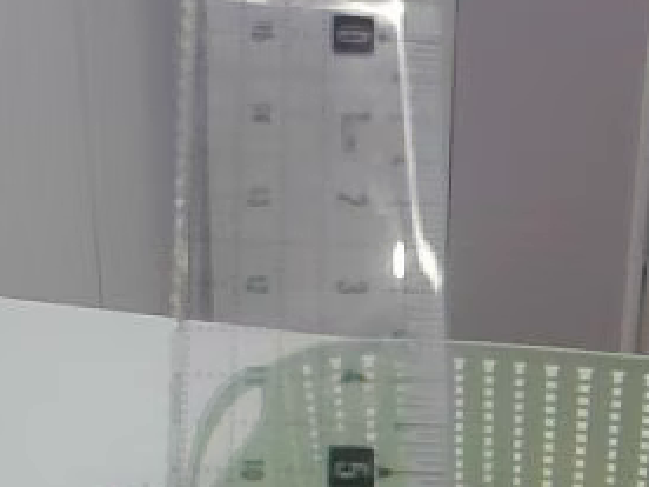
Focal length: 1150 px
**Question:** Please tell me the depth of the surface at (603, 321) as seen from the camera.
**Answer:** 1.680 m

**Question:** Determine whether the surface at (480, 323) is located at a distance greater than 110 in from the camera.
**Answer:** no

